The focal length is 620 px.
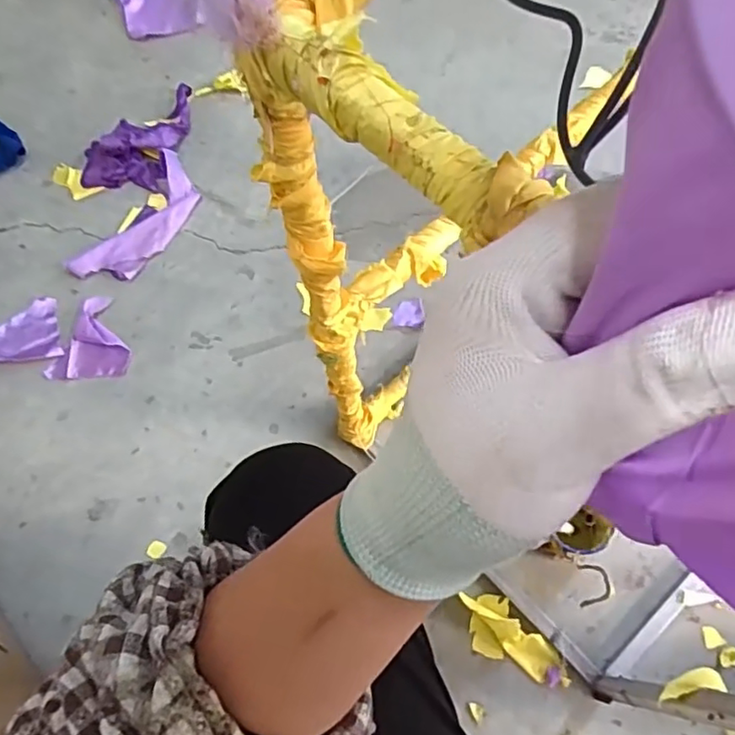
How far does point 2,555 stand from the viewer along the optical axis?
36.83 inches

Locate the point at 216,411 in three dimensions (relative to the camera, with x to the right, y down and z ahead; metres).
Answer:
(-0.247, 0.072, 1.008)

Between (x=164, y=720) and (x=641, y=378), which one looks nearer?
(x=641, y=378)

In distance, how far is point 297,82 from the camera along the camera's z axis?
31.3 centimetres

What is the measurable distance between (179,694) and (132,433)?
83.7 centimetres

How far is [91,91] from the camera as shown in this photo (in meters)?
1.252

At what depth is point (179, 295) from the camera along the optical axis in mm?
1081

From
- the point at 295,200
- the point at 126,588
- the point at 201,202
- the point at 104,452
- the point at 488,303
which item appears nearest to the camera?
the point at 488,303

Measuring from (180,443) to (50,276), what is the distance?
434 millimetres

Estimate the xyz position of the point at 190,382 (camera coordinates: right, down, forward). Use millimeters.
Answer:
(-290, 24, 1008)

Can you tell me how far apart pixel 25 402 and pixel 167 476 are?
0.284m

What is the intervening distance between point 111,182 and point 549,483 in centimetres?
122.3

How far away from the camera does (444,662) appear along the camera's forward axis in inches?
32.86

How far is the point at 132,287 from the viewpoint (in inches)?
42.67

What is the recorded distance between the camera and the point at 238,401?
1.016 meters

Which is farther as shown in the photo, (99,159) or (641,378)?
(99,159)

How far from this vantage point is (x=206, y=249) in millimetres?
1111

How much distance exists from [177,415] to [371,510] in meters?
0.863

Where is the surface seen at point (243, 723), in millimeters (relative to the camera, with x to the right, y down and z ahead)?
(-44, 127, 220)

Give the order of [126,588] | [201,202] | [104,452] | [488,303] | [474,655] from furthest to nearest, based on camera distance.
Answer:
1. [201,202]
2. [104,452]
3. [474,655]
4. [126,588]
5. [488,303]

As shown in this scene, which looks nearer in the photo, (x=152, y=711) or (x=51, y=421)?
(x=152, y=711)

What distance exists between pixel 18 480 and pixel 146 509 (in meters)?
0.216

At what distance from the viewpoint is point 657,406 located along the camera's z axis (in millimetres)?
127
